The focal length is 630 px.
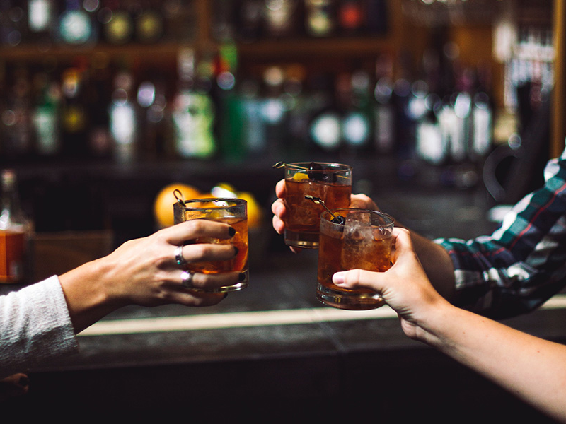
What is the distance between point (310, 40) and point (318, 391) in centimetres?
216

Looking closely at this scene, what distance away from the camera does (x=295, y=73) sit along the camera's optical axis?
2947 millimetres

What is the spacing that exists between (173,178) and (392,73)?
1.13m

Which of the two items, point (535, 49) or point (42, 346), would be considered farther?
point (535, 49)

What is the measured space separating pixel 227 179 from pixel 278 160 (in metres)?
0.31

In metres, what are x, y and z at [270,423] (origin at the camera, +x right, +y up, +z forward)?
(-0.02, -0.32, 0.95)

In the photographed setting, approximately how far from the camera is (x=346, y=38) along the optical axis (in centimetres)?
282

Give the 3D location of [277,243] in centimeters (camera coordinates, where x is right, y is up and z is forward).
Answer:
(-2, -9, 185)

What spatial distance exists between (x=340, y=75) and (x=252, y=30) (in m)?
0.48

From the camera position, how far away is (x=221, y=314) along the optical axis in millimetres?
1107

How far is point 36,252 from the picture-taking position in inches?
47.8

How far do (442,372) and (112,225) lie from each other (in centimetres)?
169

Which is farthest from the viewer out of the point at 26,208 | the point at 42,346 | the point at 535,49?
the point at 535,49

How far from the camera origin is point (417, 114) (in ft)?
9.22

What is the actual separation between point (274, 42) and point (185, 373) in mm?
2150

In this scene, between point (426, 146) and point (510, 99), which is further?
point (510, 99)

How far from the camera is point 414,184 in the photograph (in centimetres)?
254

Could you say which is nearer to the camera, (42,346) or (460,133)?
(42,346)

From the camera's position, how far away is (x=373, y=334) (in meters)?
1.00

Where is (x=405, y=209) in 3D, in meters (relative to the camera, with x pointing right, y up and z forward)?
(0.39, 0.01, 1.99)

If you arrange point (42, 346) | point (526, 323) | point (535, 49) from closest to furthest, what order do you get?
point (42, 346), point (526, 323), point (535, 49)

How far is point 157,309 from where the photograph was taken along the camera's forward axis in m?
1.14

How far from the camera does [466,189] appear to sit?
243 cm
